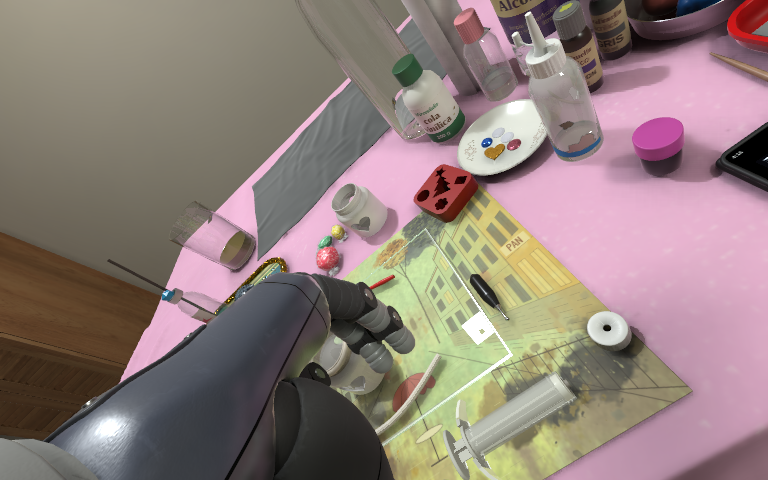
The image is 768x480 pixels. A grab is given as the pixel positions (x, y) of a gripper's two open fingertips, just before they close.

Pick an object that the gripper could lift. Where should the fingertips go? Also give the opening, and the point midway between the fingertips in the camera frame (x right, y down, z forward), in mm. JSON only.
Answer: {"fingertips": [[622, 165], [704, 147]], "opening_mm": 54, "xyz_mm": [227, -68, 295]}

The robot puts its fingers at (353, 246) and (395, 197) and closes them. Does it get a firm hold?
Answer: No

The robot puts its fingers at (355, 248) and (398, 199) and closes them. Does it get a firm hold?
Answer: No

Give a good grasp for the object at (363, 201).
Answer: [[344, 235], [381, 190]]

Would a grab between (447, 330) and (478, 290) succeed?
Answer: No

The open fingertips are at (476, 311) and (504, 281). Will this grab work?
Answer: Yes

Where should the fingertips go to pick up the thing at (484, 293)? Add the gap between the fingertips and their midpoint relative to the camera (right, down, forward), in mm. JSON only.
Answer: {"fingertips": [[477, 310], [506, 286]], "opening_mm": 35, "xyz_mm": [99, 54, 331]}

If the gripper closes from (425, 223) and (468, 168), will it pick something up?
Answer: Yes

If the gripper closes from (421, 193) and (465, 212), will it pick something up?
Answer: Yes

